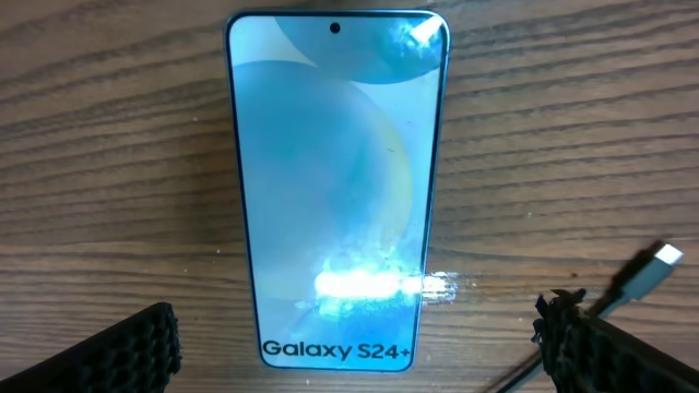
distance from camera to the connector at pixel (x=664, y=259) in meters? 0.150 m
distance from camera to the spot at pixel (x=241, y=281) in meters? 0.165 m
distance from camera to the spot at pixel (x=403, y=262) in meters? 0.149 m
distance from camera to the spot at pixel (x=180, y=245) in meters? 0.158 m
